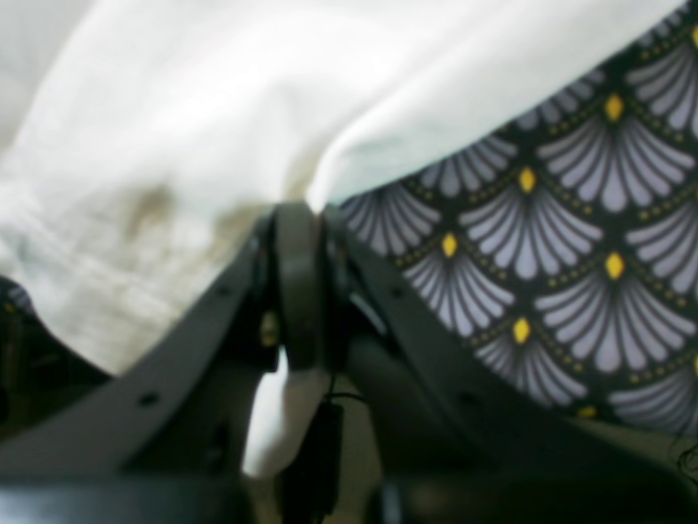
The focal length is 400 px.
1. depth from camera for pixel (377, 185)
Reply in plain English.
The estimated depth of pixel (377, 185) from the camera is 10.9 centimetres.
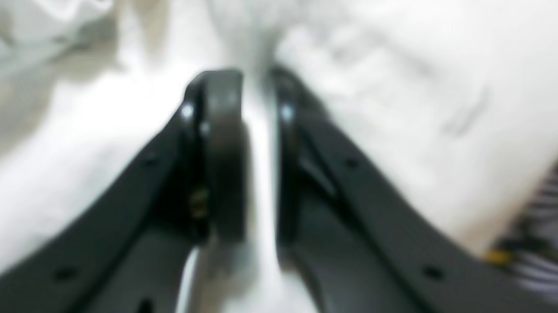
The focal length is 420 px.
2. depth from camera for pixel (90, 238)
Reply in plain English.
The estimated depth of pixel (90, 238) from the camera is 6.5 centimetres.
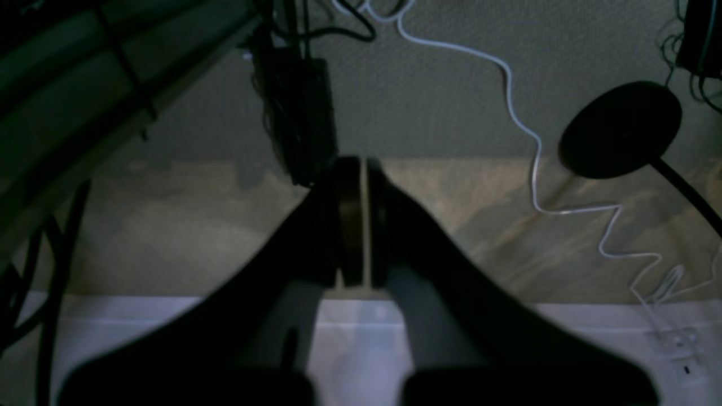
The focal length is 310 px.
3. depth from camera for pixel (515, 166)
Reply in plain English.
The estimated depth of pixel (515, 166) from the camera is 71.0 centimetres.
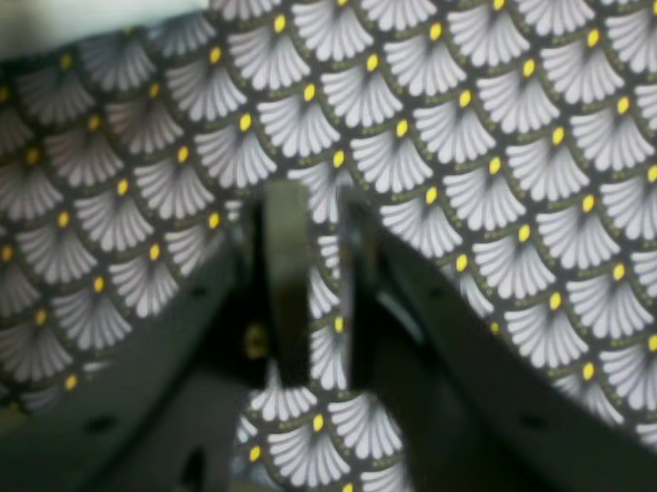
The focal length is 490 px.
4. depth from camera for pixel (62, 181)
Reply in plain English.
The estimated depth of pixel (62, 181) from the camera is 19.1 centimetres.
